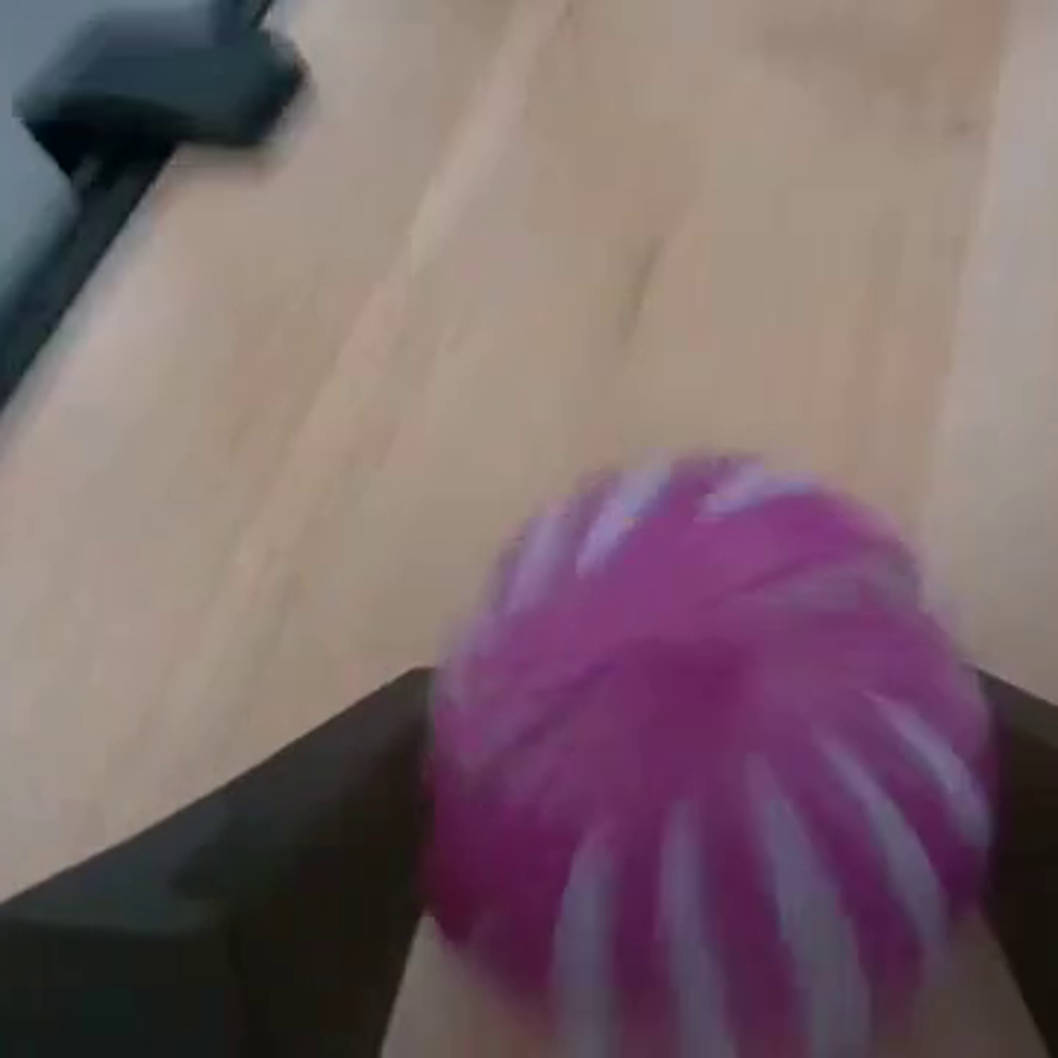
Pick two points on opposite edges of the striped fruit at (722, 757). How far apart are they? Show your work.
True span ≈ 5.3 cm
Endpoints: (433, 751), (991, 764)
Apparent span = sqrt((991 - 433)^2 + (764 - 751)^2) = 558 px
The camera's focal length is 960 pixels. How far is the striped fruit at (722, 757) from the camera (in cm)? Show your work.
Depth = focal length * true span / apparent span = 960 * 5.3 / 558 = 9.1 cm
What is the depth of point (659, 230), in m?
0.16
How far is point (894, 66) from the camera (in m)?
0.17
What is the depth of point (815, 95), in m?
0.17
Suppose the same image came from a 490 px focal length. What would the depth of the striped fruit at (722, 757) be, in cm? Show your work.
Depth = focal length * true span / apparent span = 490 * 5.3 / 558 = 4.7 cm
